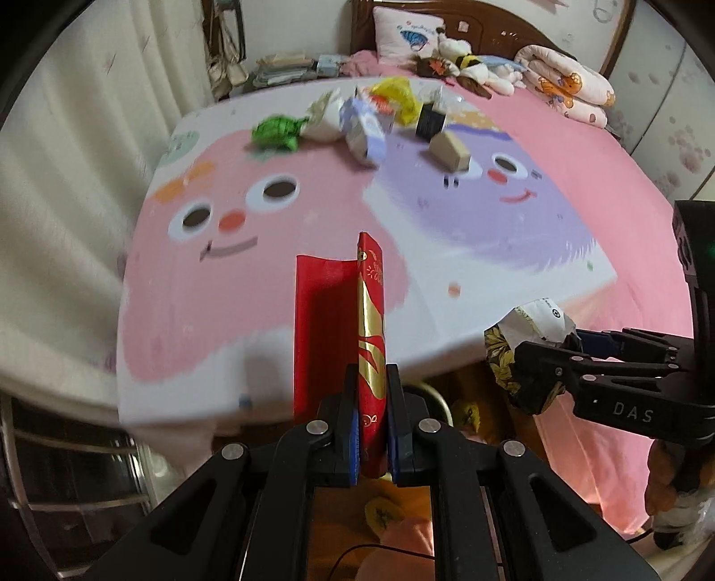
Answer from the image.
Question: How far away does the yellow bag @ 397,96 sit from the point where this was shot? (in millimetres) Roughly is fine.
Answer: I'd say 361 mm.

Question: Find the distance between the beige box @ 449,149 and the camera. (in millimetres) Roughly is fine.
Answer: I'd estimate 322 mm.

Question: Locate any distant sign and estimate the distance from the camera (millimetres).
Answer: I can't tell, because I don't see any distant sign.

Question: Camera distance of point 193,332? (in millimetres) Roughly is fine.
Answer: The camera is 231 mm from point 193,332.

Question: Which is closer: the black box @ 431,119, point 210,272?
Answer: Point 210,272, I think.

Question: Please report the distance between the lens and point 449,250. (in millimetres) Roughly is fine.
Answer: 280 mm from the camera.

